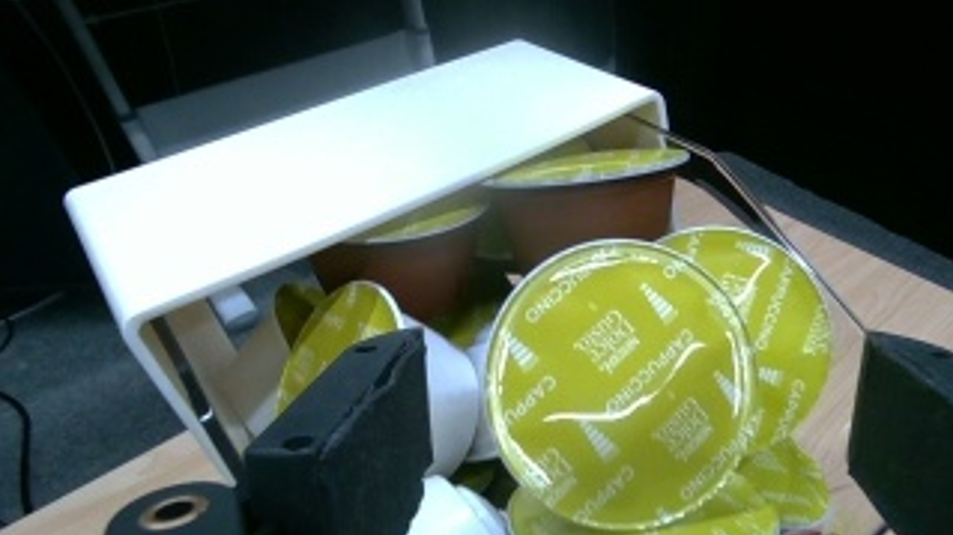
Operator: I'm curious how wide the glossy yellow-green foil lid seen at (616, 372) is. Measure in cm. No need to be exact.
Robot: Close to 5cm.
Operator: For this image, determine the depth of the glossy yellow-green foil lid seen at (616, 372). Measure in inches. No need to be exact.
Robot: 5in from the camera.
